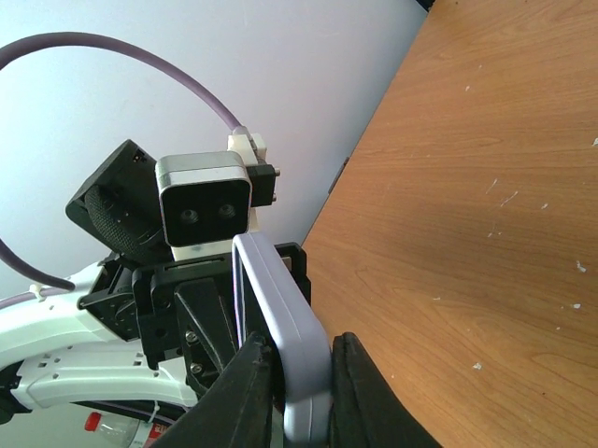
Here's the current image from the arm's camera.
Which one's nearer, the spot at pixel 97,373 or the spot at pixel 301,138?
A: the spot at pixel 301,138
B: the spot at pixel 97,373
B

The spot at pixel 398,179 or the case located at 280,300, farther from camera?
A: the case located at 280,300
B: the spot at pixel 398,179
B

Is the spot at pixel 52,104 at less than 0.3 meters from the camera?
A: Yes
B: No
B

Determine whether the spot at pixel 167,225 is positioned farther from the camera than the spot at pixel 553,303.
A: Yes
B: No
B

